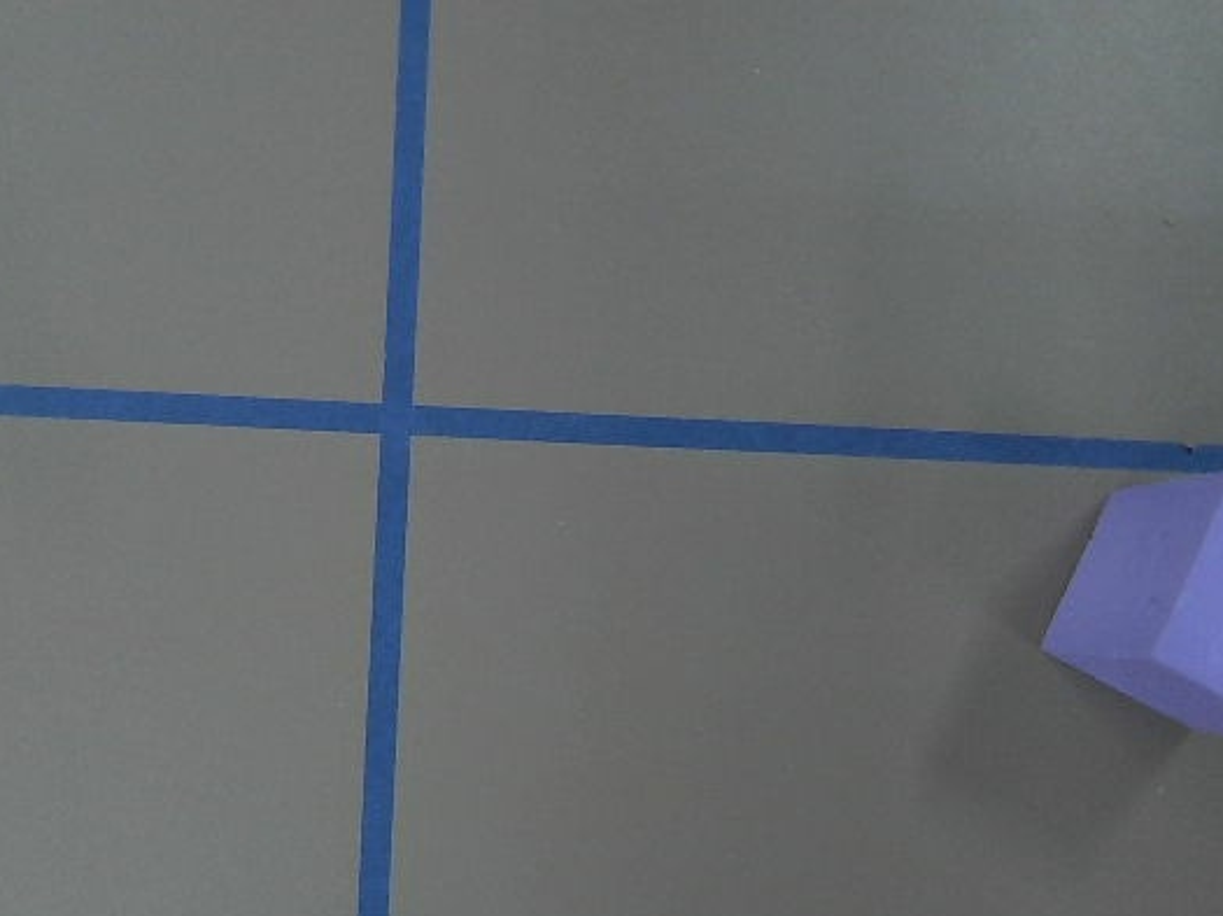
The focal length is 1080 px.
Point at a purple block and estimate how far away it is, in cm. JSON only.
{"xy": [1147, 618], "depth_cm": 30.7}
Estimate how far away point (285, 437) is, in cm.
35.3
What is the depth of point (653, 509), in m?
0.357
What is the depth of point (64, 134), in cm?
35.1
